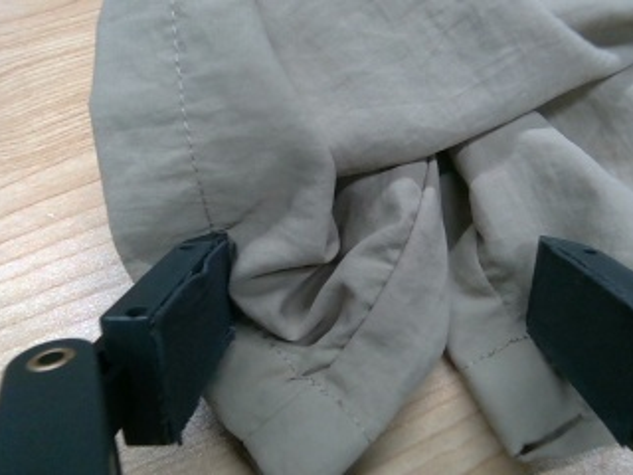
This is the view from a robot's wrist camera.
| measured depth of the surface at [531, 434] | 0.078 m |
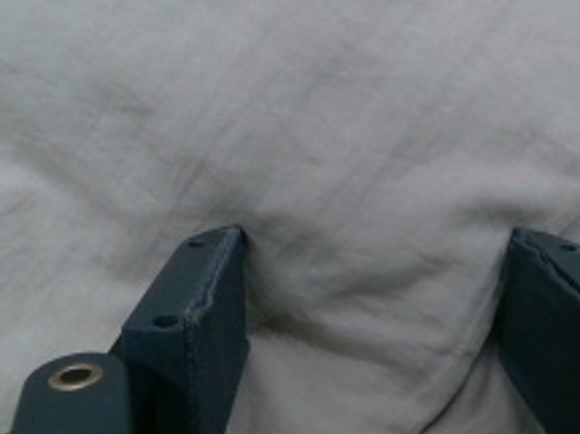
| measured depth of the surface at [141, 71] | 0.122 m |
